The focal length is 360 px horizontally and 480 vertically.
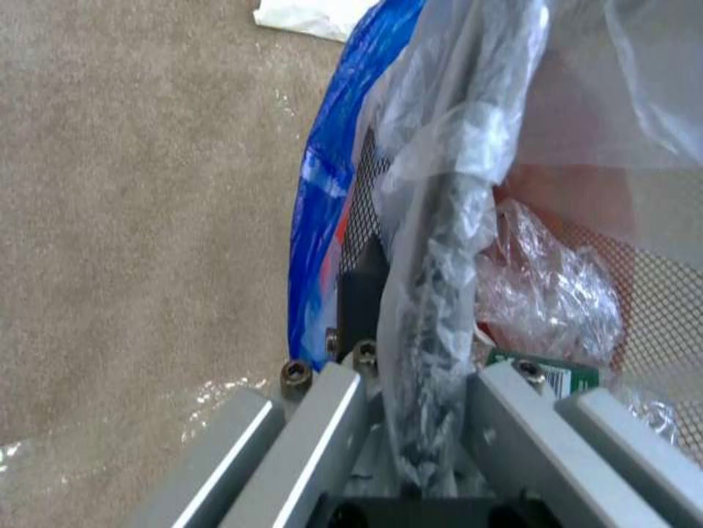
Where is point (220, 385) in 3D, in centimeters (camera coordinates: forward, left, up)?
(42.2, 15.3, -10.8)

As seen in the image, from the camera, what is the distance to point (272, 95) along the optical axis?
1.590ft

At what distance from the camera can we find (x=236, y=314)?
17.22 inches

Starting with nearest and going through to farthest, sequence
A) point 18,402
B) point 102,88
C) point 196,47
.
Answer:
point 18,402 → point 102,88 → point 196,47

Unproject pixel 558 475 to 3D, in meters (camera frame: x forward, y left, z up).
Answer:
(0.066, -0.039, -0.030)

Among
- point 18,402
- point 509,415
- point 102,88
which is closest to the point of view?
point 509,415

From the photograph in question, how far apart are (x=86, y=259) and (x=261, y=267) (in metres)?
0.186

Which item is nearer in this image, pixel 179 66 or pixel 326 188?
pixel 326 188

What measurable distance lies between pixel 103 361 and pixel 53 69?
0.809 feet

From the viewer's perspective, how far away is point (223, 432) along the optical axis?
0.078 m

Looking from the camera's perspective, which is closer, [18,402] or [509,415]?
[509,415]

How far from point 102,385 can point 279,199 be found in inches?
9.93

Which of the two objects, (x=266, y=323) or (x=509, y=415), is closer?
(x=509, y=415)

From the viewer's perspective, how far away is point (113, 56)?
1.356ft

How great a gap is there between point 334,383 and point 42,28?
497 millimetres

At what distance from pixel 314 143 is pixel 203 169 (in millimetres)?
314

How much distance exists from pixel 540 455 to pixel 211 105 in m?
0.472

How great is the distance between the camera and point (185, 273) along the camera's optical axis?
1.378ft

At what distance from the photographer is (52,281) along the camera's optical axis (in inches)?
14.50

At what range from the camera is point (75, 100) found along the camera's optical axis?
39.4 cm

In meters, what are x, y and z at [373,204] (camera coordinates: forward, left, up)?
(0.152, -0.010, 0.019)

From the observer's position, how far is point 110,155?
0.402m

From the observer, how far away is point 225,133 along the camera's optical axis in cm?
45.5
